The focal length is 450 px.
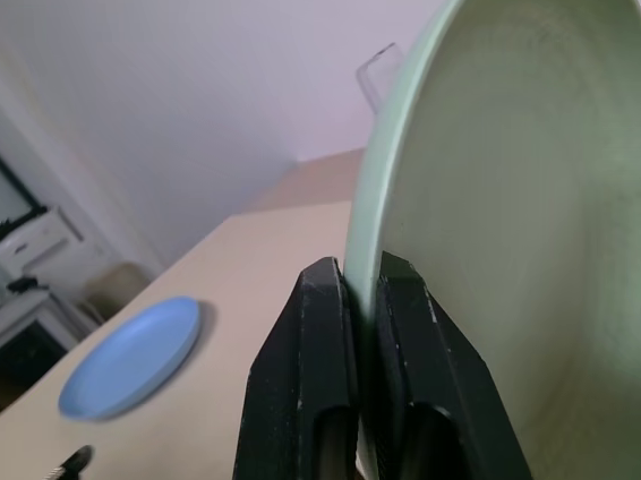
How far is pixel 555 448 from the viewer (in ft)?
0.50

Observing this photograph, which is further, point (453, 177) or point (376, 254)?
point (453, 177)

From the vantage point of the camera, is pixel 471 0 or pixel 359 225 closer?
pixel 359 225

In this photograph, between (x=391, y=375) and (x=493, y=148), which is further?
(x=493, y=148)

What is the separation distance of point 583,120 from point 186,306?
52.2cm

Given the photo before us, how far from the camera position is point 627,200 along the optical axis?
185 mm

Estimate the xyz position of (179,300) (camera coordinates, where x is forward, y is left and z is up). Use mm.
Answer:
(609, 193, -83)

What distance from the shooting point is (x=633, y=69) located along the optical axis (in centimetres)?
16.3

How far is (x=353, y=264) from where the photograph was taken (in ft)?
0.25

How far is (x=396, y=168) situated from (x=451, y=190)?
5.1cm

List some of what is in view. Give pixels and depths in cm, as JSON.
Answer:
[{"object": "green plate", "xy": [518, 196], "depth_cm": 14.8}]

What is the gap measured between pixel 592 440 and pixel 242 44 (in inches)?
32.83

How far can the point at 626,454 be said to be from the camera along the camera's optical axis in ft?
0.52

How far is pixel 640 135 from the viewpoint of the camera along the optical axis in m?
0.18

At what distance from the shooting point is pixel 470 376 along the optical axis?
64mm

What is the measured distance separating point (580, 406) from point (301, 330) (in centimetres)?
14.5

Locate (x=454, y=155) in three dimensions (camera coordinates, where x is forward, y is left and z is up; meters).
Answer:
(0.123, -0.037, 0.023)

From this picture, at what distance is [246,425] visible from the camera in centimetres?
6.0
